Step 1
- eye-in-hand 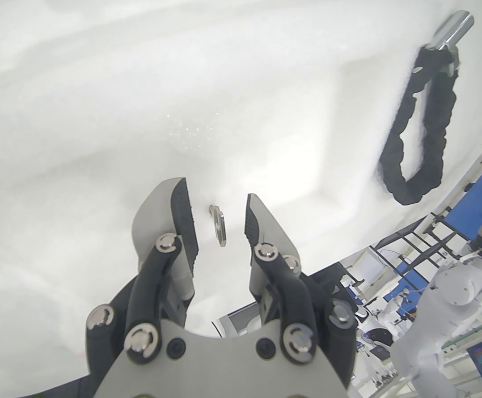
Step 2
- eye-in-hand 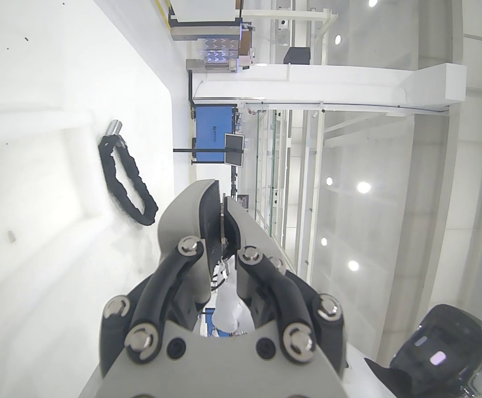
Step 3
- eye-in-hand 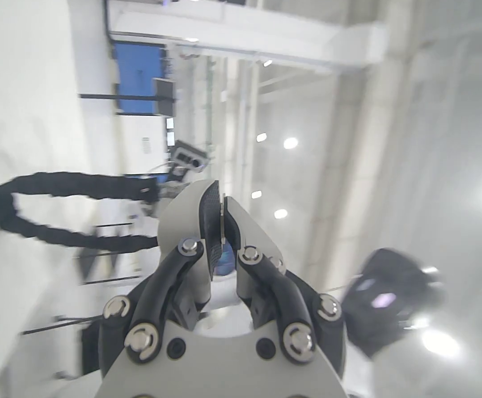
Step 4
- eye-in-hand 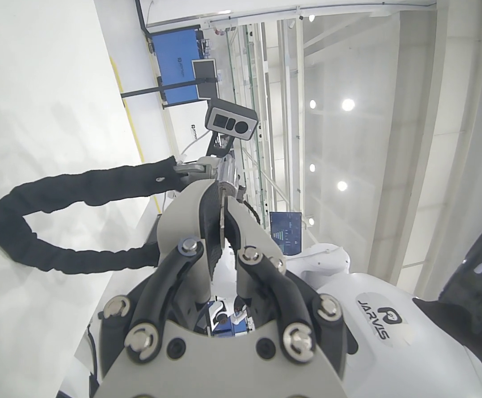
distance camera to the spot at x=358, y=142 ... 443.2cm
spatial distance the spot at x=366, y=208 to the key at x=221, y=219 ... 535.6cm
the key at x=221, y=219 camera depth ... 12.1cm
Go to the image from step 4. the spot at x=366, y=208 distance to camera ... 476.2cm
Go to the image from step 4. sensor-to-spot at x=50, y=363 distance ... 21.4cm
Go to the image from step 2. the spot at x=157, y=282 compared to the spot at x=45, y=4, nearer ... The spot at x=157, y=282
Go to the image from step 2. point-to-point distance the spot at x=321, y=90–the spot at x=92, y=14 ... 422.8cm
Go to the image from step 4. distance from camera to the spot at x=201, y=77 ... 212.6cm
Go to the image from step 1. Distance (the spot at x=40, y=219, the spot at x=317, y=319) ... 13.7cm
